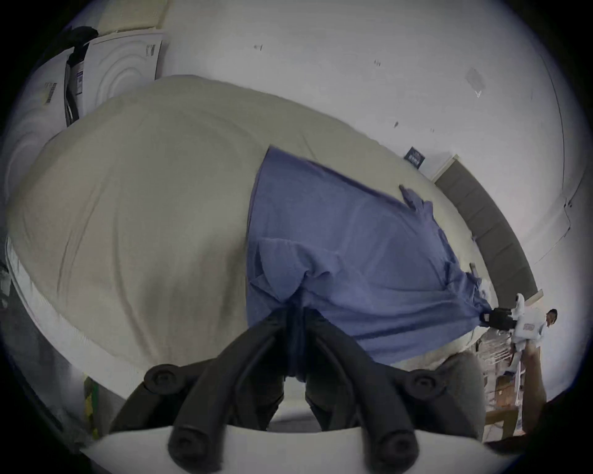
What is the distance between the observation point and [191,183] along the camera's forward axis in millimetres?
209

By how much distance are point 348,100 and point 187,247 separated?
1144 mm

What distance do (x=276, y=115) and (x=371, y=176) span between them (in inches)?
14.37

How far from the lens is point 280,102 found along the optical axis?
0.662 metres

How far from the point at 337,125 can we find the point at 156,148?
0.798 meters

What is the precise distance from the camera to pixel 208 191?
0.214 meters

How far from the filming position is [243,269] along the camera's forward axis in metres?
0.178

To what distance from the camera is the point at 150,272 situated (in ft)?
0.433

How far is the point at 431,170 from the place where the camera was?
1113 mm

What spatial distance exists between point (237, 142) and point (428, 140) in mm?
1365

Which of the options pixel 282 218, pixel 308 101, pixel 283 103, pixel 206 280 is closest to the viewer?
pixel 206 280

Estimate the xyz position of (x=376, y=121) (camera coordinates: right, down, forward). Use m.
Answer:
(0.518, -0.753, 0.898)

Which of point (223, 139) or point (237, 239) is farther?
point (223, 139)

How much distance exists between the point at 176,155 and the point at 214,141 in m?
0.084

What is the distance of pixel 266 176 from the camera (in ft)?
0.890

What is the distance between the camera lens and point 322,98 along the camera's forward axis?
0.818m

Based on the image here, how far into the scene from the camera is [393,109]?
2.655 ft

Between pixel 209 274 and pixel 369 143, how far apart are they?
93.5cm

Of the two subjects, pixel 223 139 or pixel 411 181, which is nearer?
pixel 223 139

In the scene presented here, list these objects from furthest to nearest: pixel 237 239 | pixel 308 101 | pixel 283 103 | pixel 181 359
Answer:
1. pixel 308 101
2. pixel 283 103
3. pixel 237 239
4. pixel 181 359

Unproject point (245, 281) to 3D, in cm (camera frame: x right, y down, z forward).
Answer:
(-5.3, 4.5, 17.2)

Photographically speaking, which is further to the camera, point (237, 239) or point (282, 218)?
point (282, 218)

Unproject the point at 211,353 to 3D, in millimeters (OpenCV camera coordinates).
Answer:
(-76, 103, 121)
